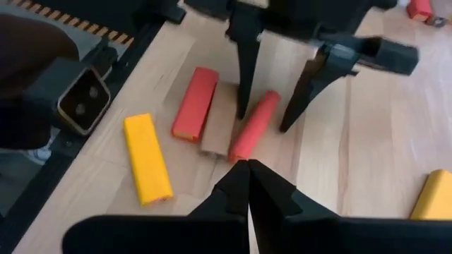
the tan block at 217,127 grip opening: 1.0 inches
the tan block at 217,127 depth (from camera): 7.9 inches
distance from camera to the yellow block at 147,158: 7.0 inches
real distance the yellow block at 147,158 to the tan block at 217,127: 2.5 inches
